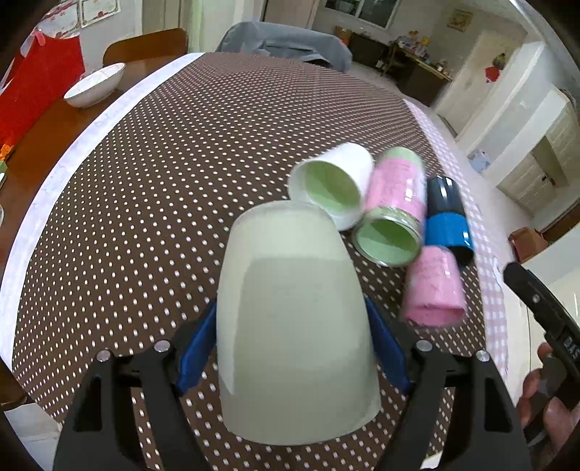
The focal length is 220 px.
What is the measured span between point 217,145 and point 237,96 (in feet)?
0.474

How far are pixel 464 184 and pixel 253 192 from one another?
0.423 meters

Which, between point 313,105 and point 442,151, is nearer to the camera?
point 313,105

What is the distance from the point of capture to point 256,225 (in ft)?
0.361

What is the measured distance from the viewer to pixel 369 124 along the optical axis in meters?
0.349

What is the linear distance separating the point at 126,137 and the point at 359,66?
4337 millimetres

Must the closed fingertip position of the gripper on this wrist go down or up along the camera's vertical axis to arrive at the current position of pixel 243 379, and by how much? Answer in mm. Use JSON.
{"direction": "down", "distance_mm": 20}

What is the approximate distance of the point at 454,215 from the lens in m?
0.196

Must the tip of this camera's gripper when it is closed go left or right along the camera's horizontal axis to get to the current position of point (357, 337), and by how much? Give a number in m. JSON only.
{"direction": "right", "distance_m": 0.028}

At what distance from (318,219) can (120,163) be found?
265 mm

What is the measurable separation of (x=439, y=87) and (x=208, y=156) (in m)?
4.208

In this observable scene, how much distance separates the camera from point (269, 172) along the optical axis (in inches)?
9.41

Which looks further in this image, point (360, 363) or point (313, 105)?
point (313, 105)

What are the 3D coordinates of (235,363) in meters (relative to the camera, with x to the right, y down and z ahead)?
(-0.023, 0.049, 0.080)

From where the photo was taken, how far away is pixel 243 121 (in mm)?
278

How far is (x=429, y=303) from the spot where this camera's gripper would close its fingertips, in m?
0.117

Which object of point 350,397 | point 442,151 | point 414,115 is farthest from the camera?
point 414,115

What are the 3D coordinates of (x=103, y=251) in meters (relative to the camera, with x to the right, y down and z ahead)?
(-0.181, 0.009, 0.158)

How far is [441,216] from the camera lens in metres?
0.206

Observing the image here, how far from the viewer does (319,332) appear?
0.081m

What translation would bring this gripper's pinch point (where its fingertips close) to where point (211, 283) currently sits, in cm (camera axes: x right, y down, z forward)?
(-6.5, -0.2, 4.2)

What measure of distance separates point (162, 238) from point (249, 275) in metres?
0.131

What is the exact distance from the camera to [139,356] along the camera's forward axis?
62mm

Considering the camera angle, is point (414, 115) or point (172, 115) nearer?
point (172, 115)

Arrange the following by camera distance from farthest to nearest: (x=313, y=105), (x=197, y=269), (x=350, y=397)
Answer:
(x=313, y=105) > (x=197, y=269) > (x=350, y=397)

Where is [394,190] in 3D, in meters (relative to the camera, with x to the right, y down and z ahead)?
(0.096, -0.049, 0.189)

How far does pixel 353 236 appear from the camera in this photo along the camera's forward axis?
0.197m
